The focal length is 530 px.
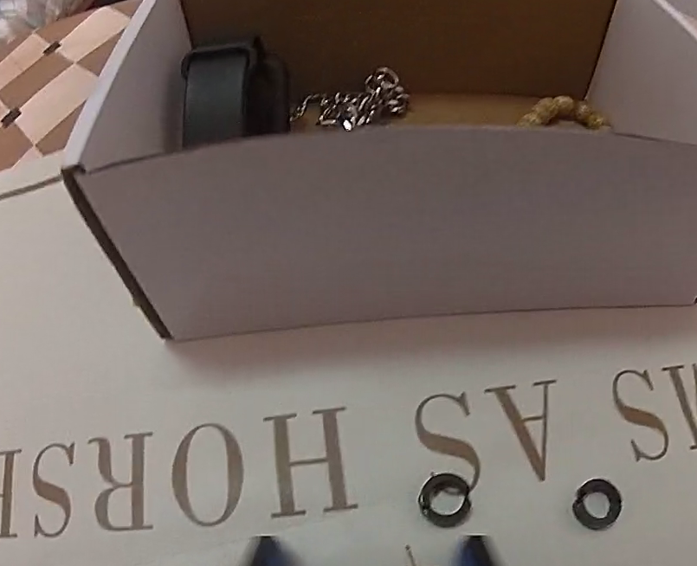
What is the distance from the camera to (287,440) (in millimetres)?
139

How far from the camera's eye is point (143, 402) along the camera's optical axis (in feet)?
0.48

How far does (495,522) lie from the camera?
0.402 ft

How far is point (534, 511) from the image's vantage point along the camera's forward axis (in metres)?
0.12

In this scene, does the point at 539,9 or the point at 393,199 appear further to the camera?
the point at 539,9

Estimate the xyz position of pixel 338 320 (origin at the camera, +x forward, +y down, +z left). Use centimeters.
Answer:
(15.8, 1.1, 0.3)

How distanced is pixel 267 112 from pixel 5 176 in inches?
5.57

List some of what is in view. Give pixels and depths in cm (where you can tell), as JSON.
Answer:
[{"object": "dark watch", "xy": [227, 93], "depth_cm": 15.8}, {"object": "white cardboard box", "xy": [409, 248], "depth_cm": 13.2}, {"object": "beaded bracelet", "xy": [564, 112]}, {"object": "silver chain", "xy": [357, 103]}]

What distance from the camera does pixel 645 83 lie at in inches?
6.93

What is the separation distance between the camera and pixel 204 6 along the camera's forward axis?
18.3 centimetres

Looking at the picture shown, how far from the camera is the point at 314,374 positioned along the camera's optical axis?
150 mm

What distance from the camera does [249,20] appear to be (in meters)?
0.19

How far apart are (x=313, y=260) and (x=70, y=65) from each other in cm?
26.4

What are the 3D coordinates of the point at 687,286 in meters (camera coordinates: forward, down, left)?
(0.152, -0.005, -0.111)

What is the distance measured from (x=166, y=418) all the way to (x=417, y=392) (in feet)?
0.24

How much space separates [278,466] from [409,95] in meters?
0.17

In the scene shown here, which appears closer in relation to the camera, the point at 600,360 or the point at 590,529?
the point at 590,529

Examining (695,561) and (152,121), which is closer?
(695,561)
